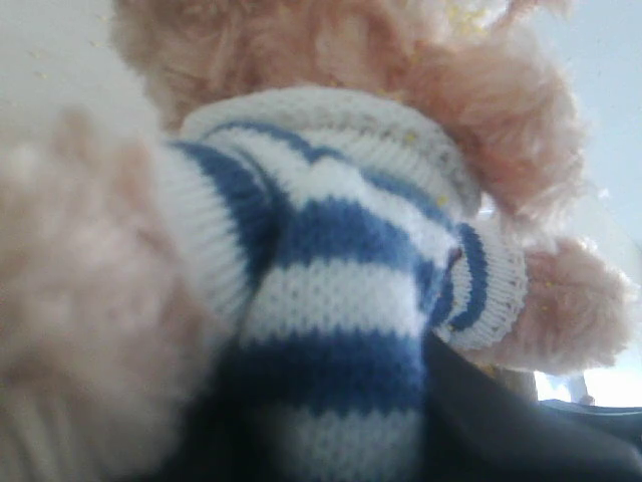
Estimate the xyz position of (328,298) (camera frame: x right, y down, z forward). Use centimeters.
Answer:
(0.1, 1.2, 7.2)

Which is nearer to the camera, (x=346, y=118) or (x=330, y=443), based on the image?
(x=330, y=443)

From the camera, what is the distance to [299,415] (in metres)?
0.071

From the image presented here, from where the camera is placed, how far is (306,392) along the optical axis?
2.78 inches

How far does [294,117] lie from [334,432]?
57mm

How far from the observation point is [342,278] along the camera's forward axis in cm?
7.4

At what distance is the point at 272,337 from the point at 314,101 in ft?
0.155

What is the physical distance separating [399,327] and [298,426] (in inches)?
0.81

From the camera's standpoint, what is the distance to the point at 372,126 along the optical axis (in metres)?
0.098

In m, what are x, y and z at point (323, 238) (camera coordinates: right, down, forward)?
(0.001, 0.003, 0.075)

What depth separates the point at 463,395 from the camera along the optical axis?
70mm

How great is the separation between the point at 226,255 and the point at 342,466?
3.4 cm

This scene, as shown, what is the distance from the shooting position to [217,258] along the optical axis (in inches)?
2.92

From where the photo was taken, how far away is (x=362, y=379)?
71 millimetres

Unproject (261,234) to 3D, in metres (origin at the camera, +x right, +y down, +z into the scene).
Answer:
(-0.009, 0.002, 0.078)

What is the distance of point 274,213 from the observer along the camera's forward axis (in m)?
0.080

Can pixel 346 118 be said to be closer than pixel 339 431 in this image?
No

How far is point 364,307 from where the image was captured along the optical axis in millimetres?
74
